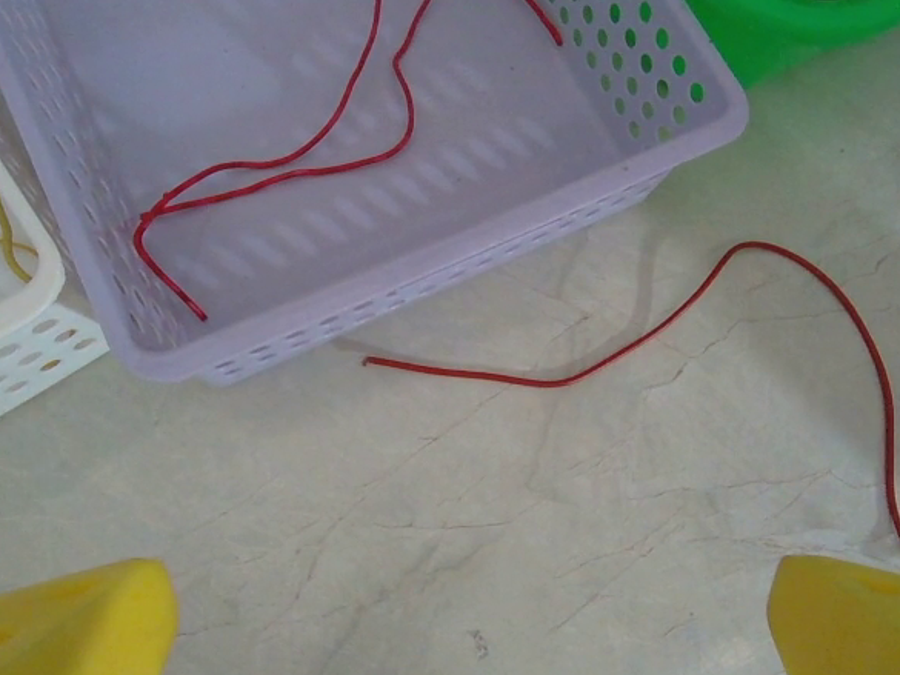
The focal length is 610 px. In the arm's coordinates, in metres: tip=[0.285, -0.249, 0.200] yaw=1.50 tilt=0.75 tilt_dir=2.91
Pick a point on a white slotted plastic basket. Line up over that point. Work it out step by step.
White slotted plastic basket: pixel (139, 89)
Where the gripper would land: (409, 554)
Error right in the image ≈ -0.138 m
Error up in the image ≈ 0.221 m
Image right, in the arm's axes = (cos(yaw), sin(yaw)) = (cos(1.50), sin(1.50)) = (0.071, 0.997)
Image up, in the arm's axes = (-sin(yaw), cos(yaw)) = (-0.997, 0.071)
Move = error right × image right + error up × image up = -0.138 × (0.071, 0.997) + 0.221 × (-0.997, 0.071) = (-0.230, -0.122) m
New position = tip + move = (0.285, -0.249) + (-0.230, -0.122) = (0.055, -0.371) m
Length of the move = √((-0.230)² + (-0.122)²) = 0.260 m
Lined up to begin with (within 0.02 m)? 0.260 ≥ 0.02, so no
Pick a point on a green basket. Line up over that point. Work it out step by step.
Green basket: pixel (763, 33)
Where the gripper would land: (409, 554)
Error right in the image ≈ 0.134 m
Error up in the image ≈ 0.202 m
Image right, in the arm's axes = (cos(yaw), sin(yaw)) = (cos(1.50), sin(1.50)) = (0.071, 0.997)
Image up, in the arm's axes = (-sin(yaw), cos(yaw)) = (-0.997, 0.071)
Move = error right × image right + error up × image up = 0.134 × (0.071, 0.997) + 0.202 × (-0.997, 0.071) = (-0.192, 0.148) m
New position = tip + move = (0.285, -0.249) + (-0.192, 0.148) = (0.093, -0.101) m
Length of the move = √((-0.192)² + 0.148²) = 0.242 m
Lined up to begin with (within 0.02 m)? 0.242 ≥ 0.02, so no
